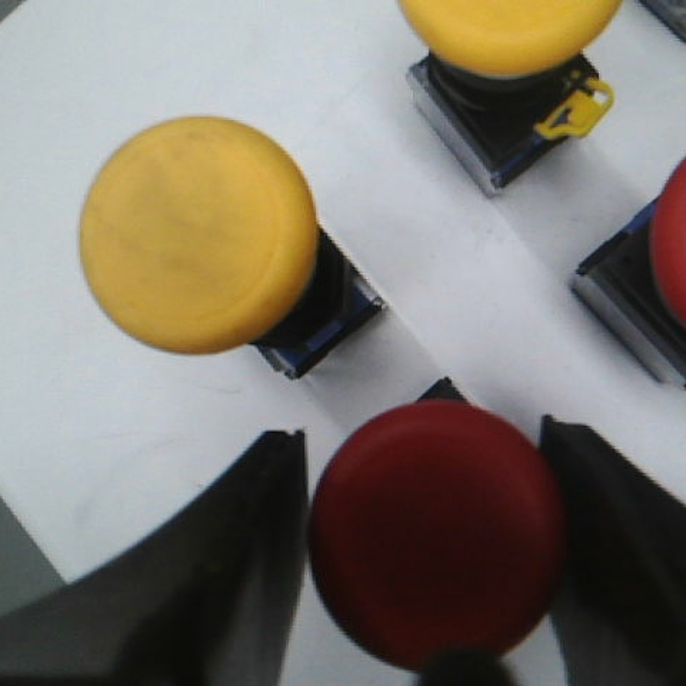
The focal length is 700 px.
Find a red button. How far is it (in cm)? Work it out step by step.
Location: (436, 528)
Opposite edges: (311, 556), (560, 508)
Apparent size = √((560 − 311)² + (556 − 508)²) = 254 px
Real size ≈ 3.7 cm
Depth = focal length × real size ÷ apparent size = 700 × 3.7 ÷ 254 = 10.2 cm
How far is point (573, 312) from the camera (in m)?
0.177
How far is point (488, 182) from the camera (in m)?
0.168
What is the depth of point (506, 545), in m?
0.099
